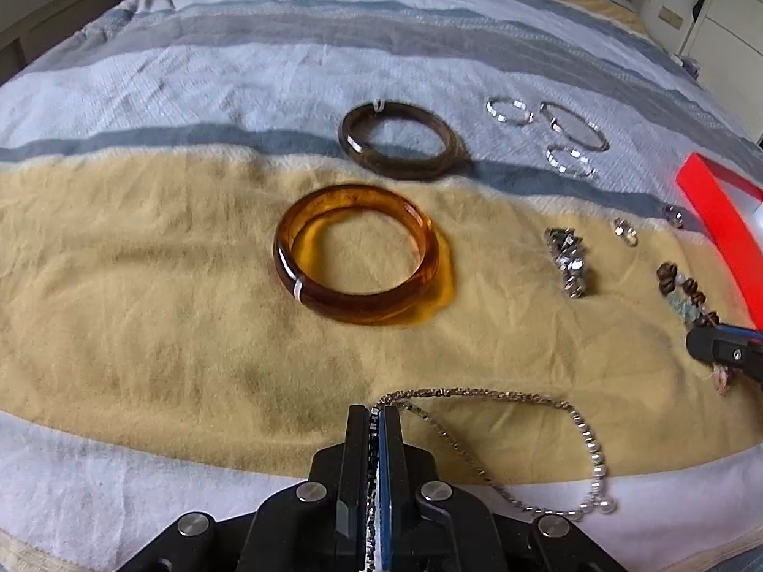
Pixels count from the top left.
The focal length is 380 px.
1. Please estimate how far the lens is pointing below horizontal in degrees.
56°.
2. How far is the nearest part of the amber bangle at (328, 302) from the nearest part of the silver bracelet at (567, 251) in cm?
7 centimeters.
